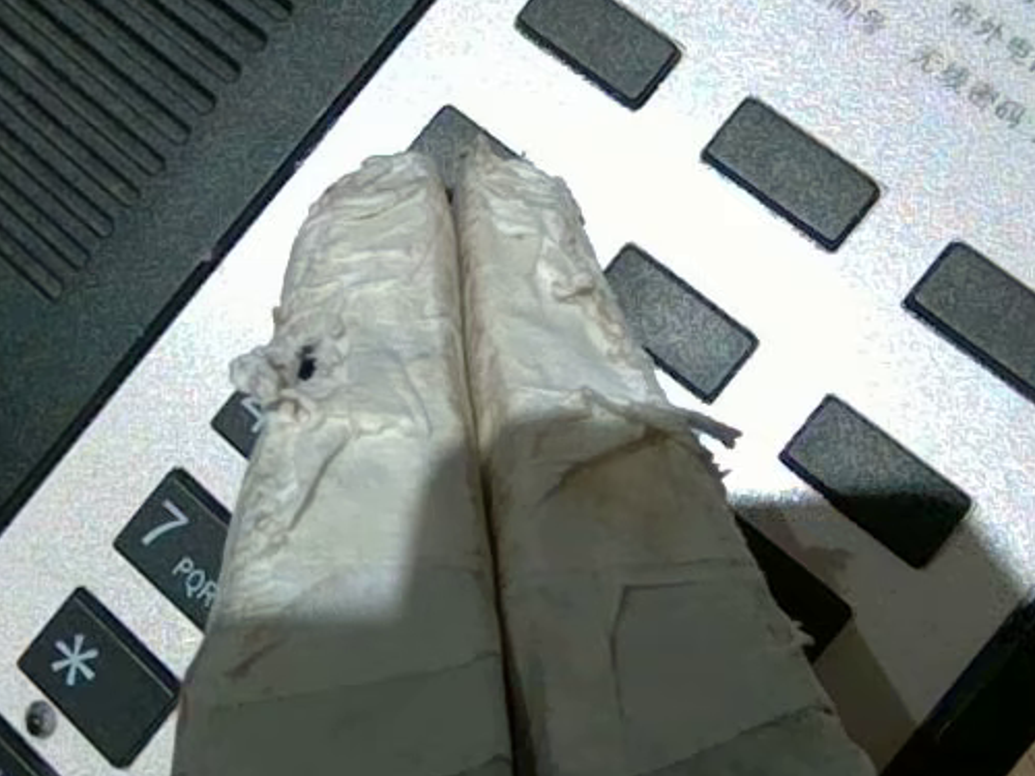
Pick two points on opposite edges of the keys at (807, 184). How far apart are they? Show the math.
Physical size ≈ 1.5 cm
Edges: (725, 123), (860, 223)
Size in the image = √((860 - 725)² + (223 - 123)²) = 168 px
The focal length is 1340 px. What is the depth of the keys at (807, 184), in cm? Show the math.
Depth = focal length · physical size / size in the image = 1340 · 1.5 / 168 = 12.0 cm
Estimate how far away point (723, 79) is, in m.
0.127
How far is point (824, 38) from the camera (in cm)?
12.6
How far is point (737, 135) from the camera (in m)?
0.124
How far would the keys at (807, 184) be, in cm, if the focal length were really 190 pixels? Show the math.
Depth = focal length · physical size / size in the image = 190 · 1.5 / 168 = 1.7 cm
